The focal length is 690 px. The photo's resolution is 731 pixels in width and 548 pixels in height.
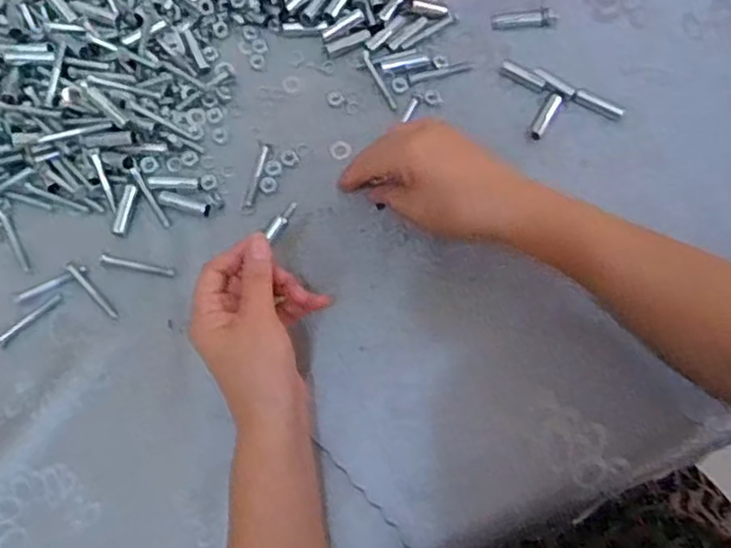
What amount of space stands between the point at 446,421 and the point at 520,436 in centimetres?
5.1

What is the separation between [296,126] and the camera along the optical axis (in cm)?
55.7

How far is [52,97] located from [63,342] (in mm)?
194

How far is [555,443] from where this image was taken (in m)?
0.463

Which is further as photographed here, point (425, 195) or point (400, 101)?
point (400, 101)

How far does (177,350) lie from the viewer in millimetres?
497

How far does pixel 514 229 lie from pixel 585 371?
11.7 cm

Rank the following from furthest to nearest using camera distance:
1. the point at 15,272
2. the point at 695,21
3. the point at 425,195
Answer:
the point at 695,21, the point at 15,272, the point at 425,195

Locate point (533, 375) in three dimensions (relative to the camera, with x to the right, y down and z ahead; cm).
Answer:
(11.7, 7.0, 47.8)

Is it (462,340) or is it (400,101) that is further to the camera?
(400,101)

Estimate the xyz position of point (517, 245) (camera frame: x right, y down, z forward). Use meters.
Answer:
(0.099, -0.018, 0.447)

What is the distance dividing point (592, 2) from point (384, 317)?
0.332 meters

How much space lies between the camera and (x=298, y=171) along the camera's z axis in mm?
544

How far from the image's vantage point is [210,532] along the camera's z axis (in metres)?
0.454

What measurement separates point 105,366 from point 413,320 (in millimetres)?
225

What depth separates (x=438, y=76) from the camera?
56.4 centimetres

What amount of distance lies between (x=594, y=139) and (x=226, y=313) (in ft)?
1.042

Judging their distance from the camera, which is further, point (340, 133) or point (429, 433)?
point (340, 133)

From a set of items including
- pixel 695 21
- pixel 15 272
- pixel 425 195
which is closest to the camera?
pixel 425 195

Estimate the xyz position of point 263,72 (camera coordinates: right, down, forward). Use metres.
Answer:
(-0.085, -0.168, 0.573)

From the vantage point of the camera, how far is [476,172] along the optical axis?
0.435 metres

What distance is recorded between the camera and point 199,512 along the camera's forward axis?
18.08 inches

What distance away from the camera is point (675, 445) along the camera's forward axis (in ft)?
1.514
